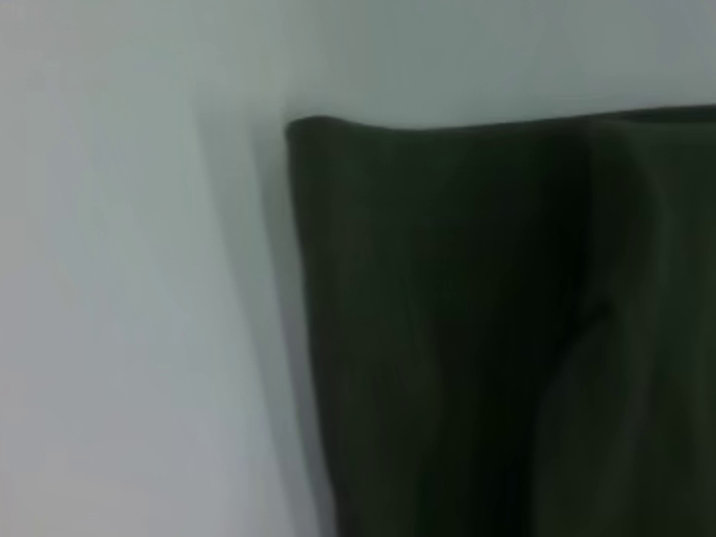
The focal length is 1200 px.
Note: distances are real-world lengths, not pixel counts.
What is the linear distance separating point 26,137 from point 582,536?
120 millimetres

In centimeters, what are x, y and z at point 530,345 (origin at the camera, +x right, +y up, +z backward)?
(3.2, -1.4, -23.1)

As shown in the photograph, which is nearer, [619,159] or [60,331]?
[60,331]

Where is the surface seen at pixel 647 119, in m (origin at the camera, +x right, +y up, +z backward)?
(0.061, 0.031, -0.257)

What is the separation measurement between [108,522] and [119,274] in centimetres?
4.0

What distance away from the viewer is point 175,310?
0.206 metres

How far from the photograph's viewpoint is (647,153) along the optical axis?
246 millimetres

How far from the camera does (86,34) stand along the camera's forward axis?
0.210 m

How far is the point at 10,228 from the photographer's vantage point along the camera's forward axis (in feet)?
0.647

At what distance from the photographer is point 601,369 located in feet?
0.752

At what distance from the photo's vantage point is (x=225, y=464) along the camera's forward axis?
0.671 ft

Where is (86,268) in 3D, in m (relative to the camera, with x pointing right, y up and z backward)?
(-0.046, 0.000, -0.201)

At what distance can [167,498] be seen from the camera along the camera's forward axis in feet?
0.653

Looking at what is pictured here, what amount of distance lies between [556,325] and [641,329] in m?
0.016

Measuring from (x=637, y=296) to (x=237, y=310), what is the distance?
0.256 ft

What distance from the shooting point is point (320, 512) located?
210 mm

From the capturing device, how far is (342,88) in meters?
0.231

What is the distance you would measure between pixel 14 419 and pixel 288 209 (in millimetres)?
62

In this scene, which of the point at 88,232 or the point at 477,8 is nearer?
the point at 88,232

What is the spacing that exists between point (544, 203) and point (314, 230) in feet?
0.161
